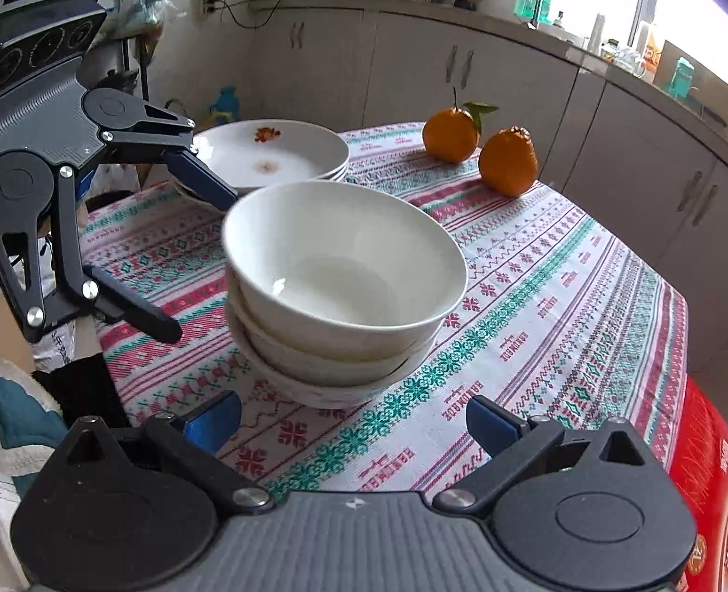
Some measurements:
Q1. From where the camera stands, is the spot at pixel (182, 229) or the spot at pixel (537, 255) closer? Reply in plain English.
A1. Should be the spot at pixel (182, 229).

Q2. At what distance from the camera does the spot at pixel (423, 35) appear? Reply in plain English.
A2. Roughly 0.954 m from the viewpoint.

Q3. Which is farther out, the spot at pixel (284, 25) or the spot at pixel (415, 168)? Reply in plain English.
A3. The farther one is the spot at pixel (284, 25).

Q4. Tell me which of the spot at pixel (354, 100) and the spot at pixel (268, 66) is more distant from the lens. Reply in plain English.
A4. The more distant is the spot at pixel (268, 66).

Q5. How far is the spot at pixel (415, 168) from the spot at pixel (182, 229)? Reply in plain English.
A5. I get 0.298 m.

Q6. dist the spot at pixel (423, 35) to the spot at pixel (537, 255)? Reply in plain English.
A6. roughly 1.049 m

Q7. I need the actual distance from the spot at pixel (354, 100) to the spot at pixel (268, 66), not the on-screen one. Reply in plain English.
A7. I get 0.650 m.

